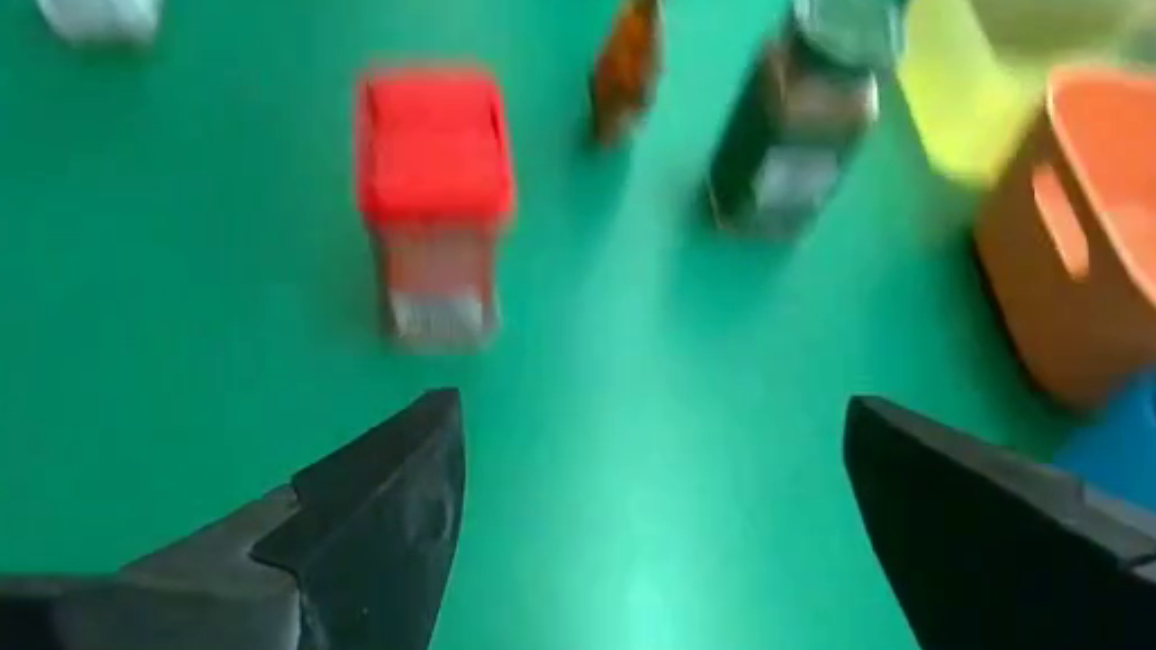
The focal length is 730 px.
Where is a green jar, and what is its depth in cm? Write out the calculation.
Pixel: (806, 104)
Opposite edges: (748, 82), (860, 138)
Size in the image = sqrt((860 - 748)**2 + (138 - 82)**2) = 125 px
Actual size ~ 5.0 cm
Depth = focal length * actual size / size in the image = 730 * 5.0 / 125 = 29.2 cm
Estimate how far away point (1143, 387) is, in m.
0.247
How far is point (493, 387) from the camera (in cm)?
27.6
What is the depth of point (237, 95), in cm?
33.3
